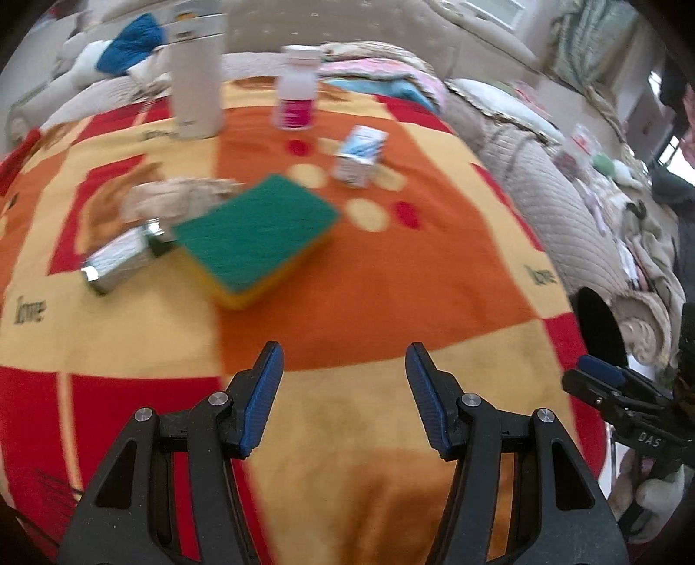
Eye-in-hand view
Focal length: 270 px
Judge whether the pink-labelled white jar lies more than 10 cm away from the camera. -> Yes.
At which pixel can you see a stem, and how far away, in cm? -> I'd need a view that shows the stem, and this one doesn't.
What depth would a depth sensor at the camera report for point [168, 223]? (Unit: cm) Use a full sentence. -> The z-distance from the camera to point [168, 223] is 13.7 cm.
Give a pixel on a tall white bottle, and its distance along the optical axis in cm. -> [196, 78], 18.1 cm
